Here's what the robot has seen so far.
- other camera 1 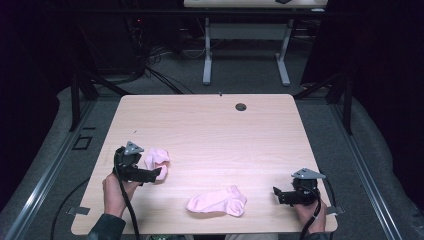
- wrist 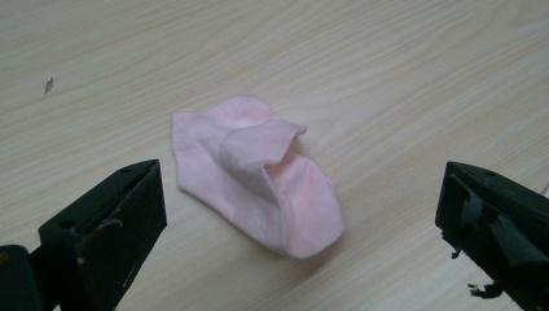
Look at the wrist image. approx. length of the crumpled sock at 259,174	13.8 centimetres
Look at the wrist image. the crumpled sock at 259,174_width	7.4 centimetres
